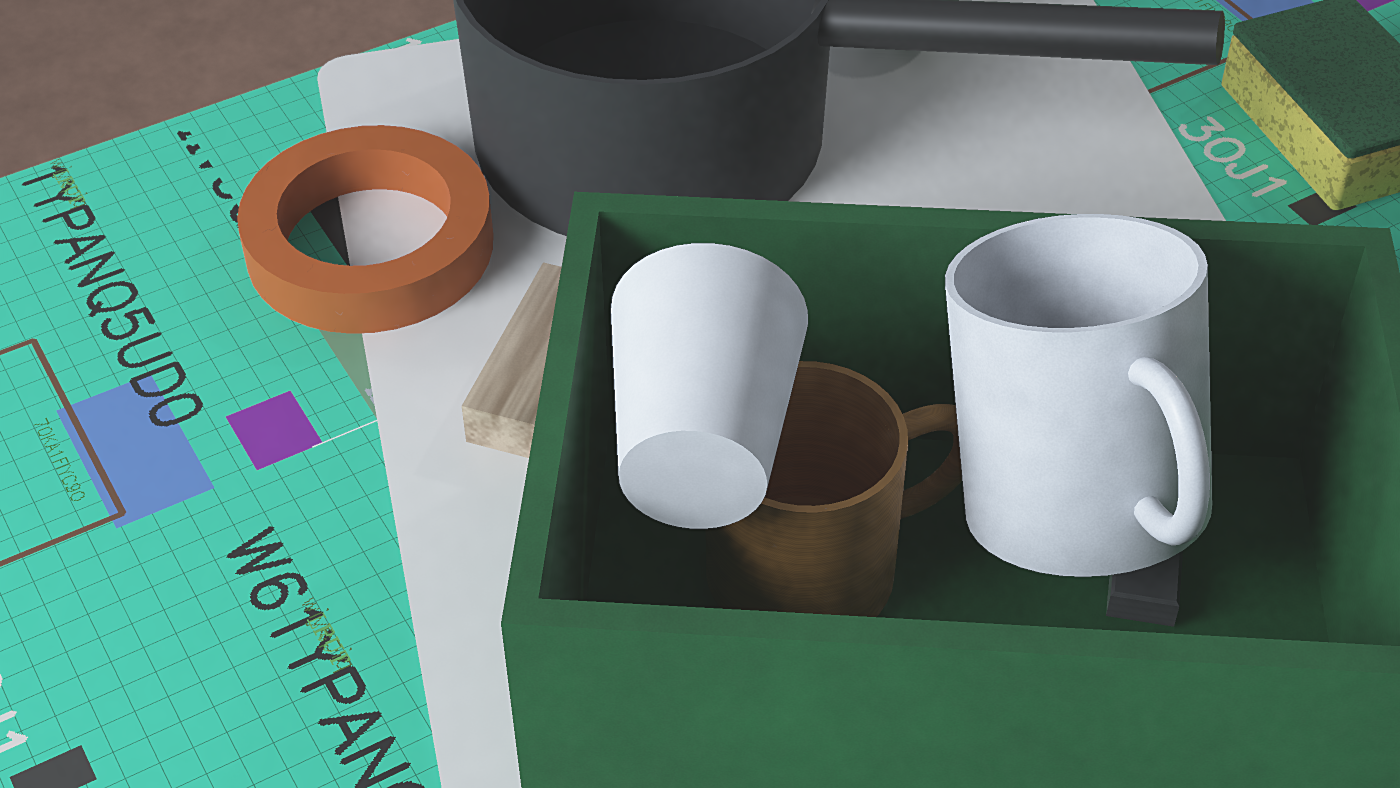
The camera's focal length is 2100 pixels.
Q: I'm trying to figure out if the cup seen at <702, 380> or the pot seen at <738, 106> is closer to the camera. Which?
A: the cup
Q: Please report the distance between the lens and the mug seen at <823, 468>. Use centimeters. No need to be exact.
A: ~81 centimetres
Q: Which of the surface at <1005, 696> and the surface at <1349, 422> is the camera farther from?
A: the surface at <1349, 422>
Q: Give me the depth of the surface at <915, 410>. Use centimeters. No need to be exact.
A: ~77 centimetres
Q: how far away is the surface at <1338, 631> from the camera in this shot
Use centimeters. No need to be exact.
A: ~77 centimetres
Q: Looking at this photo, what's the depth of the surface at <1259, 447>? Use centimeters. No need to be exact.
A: ~84 centimetres
